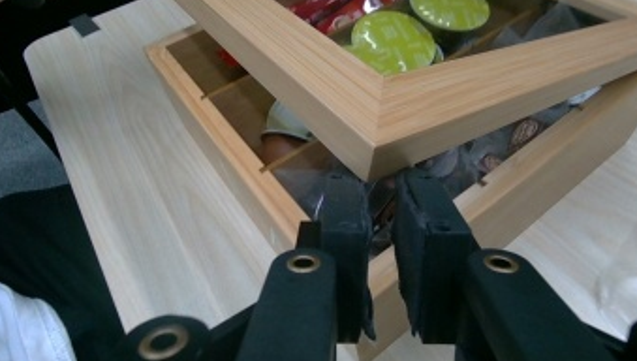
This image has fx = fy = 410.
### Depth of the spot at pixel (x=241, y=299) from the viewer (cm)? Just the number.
23.6

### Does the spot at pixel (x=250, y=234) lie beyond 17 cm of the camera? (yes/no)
yes

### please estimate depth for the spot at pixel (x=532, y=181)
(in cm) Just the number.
18.1

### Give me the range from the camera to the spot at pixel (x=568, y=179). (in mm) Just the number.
224

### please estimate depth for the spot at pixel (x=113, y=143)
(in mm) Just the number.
331

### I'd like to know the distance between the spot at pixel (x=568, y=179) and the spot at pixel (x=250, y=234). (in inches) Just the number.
7.5

